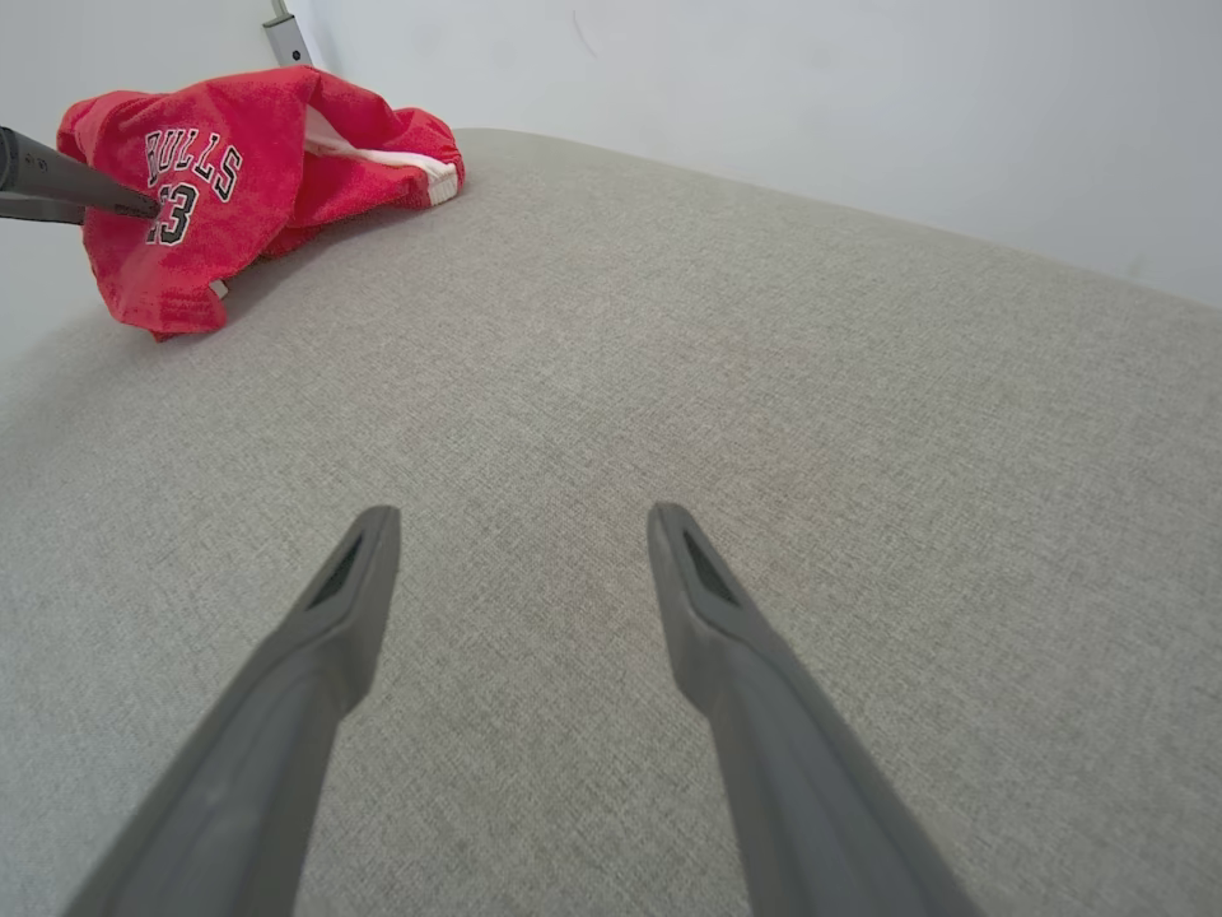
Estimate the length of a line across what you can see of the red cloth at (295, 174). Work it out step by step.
Actual size ≈ 19.9 cm
Edge pixels: (82, 232), (450, 132)
Size in pixels = √((450 − 82)² + (232 − 132)²) = 381 px
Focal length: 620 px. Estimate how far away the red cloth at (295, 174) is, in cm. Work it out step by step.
Depth = focal length × actual size / size in pixels = 620 × 19.9 / 381 = 32.4 cm
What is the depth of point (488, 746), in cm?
15.2
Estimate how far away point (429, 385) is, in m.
0.244
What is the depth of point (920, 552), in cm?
16.3
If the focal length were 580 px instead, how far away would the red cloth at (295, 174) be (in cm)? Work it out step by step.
Depth = focal length × actual size / size in pixels = 580 × 19.9 / 381 = 30.3 cm
